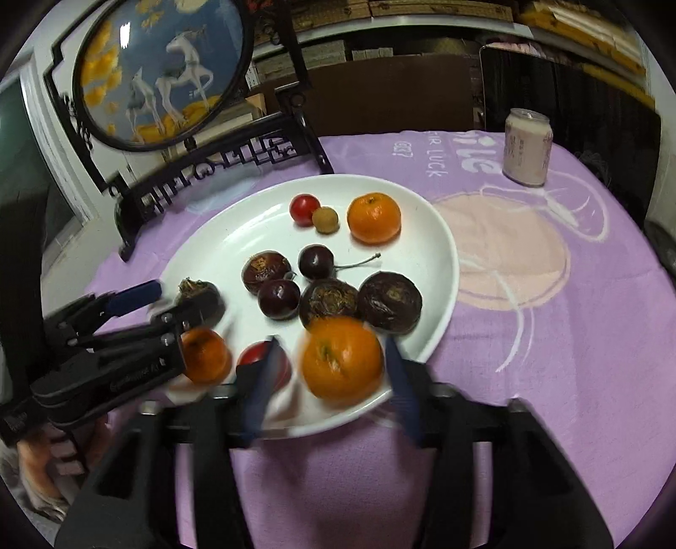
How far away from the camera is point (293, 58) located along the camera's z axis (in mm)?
267

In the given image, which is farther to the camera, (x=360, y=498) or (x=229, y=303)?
(x=229, y=303)

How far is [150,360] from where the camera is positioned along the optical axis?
94 millimetres

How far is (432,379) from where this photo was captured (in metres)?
0.084

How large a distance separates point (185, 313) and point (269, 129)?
32.7 cm

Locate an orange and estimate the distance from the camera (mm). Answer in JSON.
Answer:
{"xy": [342, 357], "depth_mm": 108}

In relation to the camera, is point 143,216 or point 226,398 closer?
point 226,398

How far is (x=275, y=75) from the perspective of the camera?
32.92 inches

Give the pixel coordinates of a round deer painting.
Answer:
[160, 72]

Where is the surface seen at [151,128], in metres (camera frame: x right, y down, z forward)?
(-0.282, -0.227, 0.276)

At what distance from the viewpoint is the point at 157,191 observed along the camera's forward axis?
0.367 m

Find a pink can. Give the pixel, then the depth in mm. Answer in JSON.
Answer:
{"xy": [526, 147], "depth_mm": 214}

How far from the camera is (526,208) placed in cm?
22.0

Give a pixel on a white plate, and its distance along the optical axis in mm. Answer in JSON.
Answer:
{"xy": [235, 235], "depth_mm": 268}

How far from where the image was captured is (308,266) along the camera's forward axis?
0.623 ft

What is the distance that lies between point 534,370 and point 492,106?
924mm

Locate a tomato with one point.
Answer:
(253, 352)

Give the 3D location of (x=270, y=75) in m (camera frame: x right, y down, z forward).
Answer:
(-0.275, -0.849, 0.838)

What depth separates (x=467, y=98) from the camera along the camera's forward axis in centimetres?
68.9

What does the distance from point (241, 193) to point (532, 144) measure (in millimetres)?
415

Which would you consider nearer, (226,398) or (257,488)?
(226,398)

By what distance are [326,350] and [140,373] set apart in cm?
8.9
